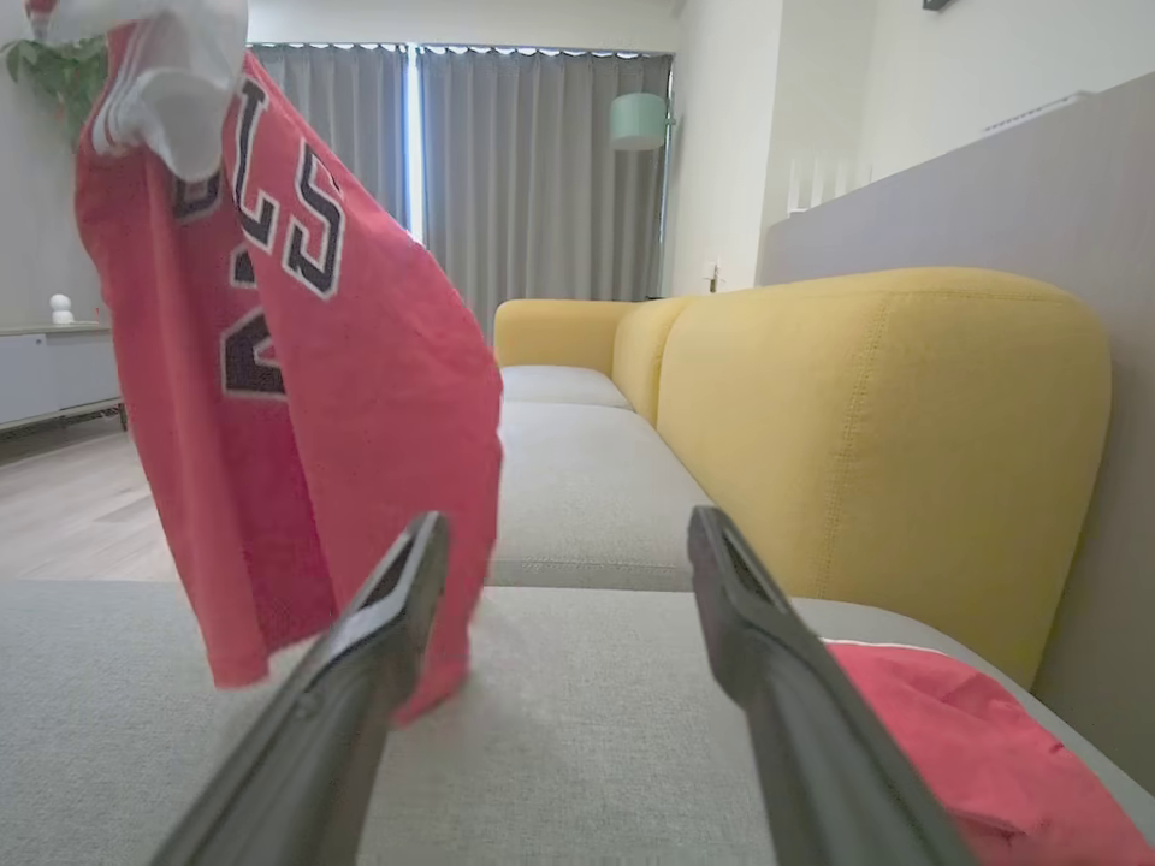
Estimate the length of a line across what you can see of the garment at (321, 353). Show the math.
Real size ≈ 17.5 cm
Opposite edges: (130, 416), (463, 307)
Apparent size = √((463 − 130)² + (416 − 307)²) = 350 px
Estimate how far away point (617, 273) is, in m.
3.67
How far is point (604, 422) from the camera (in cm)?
142.3
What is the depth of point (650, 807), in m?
0.29
